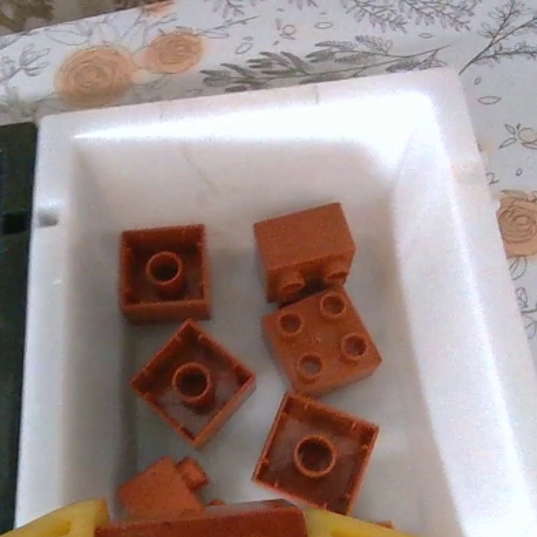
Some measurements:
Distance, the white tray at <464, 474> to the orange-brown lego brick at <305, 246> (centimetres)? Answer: About 8.7 cm apart.
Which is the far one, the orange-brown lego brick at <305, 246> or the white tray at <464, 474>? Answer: Looks like the orange-brown lego brick.
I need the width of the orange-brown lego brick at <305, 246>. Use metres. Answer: That'd be about 0.032 m.
